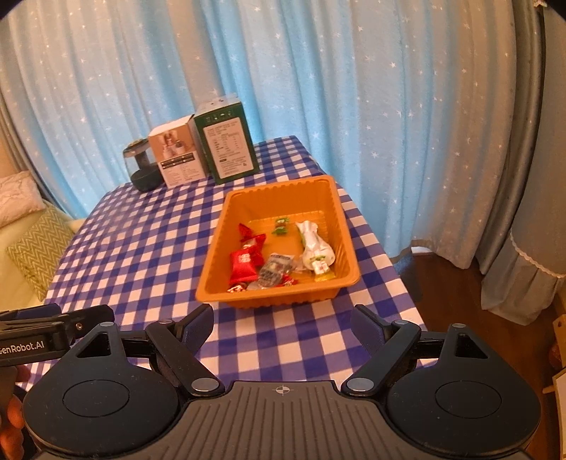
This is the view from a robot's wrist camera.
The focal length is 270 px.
10 centimeters wide hole, the orange tray located at [309, 198] pass or not
Answer yes or no. -> no
How far away from the viewer does the green box located at [219, 125] sit? No need to be exact. Answer in a sentence. -> The depth of the green box located at [219, 125] is 60 centimeters.
What is the direct line distance between the green box located at [219, 125] and the orange tray located at [309, 198]? No need to be exact. Reply in plain English. -> Straight-line distance, the green box located at [219, 125] to the orange tray located at [309, 198]: 30 centimeters.
